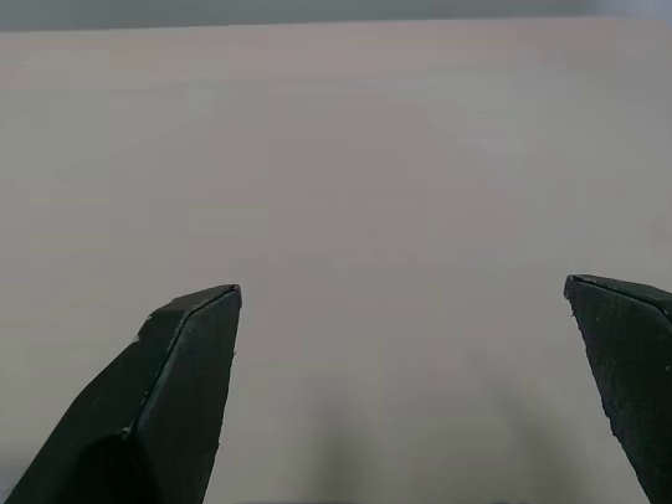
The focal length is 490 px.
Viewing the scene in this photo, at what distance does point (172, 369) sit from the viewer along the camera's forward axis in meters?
0.068

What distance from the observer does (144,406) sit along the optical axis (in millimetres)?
61

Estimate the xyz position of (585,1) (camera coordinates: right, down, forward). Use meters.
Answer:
(0.480, -0.483, 0.908)

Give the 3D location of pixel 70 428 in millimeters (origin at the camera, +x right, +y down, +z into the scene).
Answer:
(-32, 22, 60)

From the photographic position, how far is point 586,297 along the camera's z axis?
0.096 meters

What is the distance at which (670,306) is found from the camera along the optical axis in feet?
0.244

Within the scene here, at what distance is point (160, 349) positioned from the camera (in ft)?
0.230

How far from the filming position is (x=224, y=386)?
0.091 meters

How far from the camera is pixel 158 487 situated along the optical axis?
0.062 metres

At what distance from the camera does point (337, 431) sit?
165 mm

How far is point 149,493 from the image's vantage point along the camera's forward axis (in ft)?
0.201

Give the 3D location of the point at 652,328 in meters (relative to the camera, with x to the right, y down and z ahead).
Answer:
(0.049, 0.012, 0.074)
